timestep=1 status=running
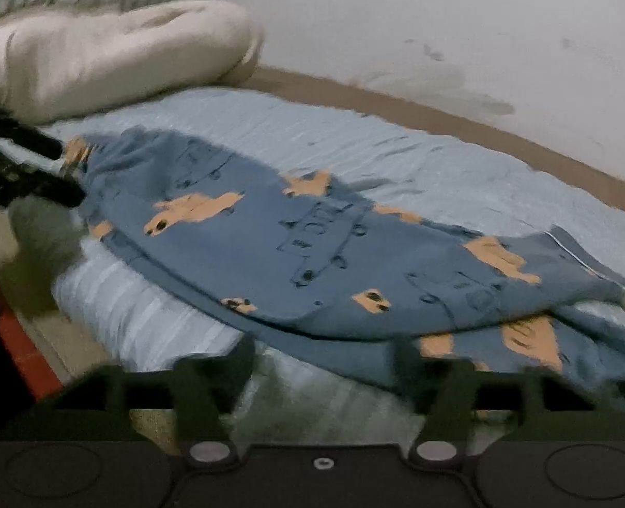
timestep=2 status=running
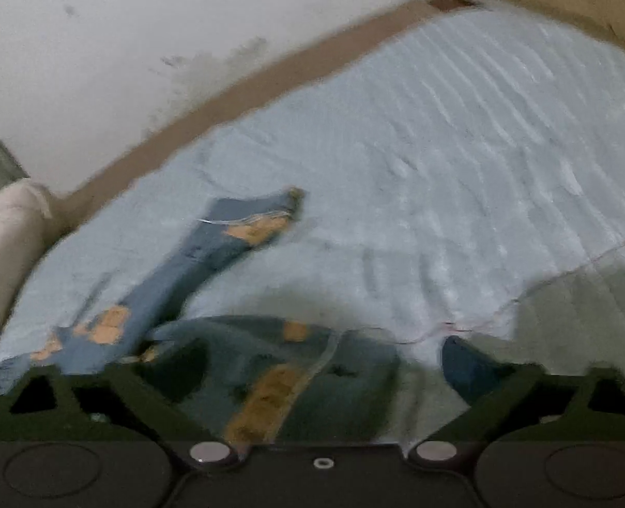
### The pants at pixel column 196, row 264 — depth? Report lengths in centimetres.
Estimated at 33.3 cm.

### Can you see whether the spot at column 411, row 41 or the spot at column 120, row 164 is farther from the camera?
The spot at column 120, row 164 is more distant.

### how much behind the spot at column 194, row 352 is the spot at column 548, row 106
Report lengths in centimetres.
I'd say 12.2 cm.

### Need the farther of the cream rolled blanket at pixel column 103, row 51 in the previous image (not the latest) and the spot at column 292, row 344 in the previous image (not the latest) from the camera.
The cream rolled blanket at pixel column 103, row 51 in the previous image (not the latest) is further.

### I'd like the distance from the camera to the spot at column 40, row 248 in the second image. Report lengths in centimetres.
The camera is 97.5 cm from the spot at column 40, row 248 in the second image.

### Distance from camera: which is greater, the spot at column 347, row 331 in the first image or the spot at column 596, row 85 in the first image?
The spot at column 596, row 85 in the first image sits farther back.

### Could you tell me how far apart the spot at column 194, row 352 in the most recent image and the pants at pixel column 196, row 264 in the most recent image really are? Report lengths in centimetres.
They're about 22.1 cm apart.

